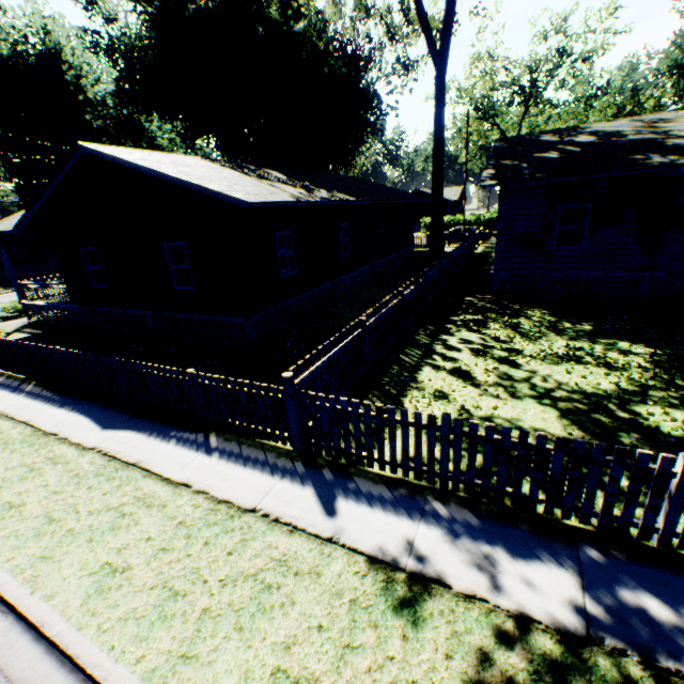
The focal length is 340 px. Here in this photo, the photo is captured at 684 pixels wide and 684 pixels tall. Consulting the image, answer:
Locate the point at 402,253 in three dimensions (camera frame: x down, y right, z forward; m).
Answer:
(-6.61, 4.52, 25.62)

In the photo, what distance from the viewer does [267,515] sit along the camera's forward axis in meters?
4.83

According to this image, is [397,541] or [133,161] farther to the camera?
[133,161]

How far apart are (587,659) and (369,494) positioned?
274 centimetres

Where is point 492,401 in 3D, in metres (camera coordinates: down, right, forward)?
(1.26, 3.20, 7.29)

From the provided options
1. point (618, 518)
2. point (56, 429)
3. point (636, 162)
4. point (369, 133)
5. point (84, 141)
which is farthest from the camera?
point (84, 141)

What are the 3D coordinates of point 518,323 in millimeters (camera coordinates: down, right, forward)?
(-631, 5972, 11547)

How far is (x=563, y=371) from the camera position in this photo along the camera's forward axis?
8258mm

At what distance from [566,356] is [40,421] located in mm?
12984

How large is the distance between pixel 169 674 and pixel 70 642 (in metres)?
1.23

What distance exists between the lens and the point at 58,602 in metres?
3.92

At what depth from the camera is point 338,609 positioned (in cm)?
360

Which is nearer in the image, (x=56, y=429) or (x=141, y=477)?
(x=141, y=477)

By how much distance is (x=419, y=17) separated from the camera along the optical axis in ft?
61.4

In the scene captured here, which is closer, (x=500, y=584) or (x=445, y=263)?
(x=500, y=584)

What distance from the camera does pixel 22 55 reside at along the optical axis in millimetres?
48344

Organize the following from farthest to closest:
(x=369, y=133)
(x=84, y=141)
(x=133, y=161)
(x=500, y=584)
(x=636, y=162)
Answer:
(x=84, y=141) → (x=369, y=133) → (x=636, y=162) → (x=133, y=161) → (x=500, y=584)

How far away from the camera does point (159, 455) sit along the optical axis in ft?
20.7

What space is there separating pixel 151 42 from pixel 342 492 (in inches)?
1441

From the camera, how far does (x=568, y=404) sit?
22.8ft

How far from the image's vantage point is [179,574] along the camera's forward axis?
162 inches

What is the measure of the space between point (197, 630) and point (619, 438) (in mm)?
6803

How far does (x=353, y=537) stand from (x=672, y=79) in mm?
86511
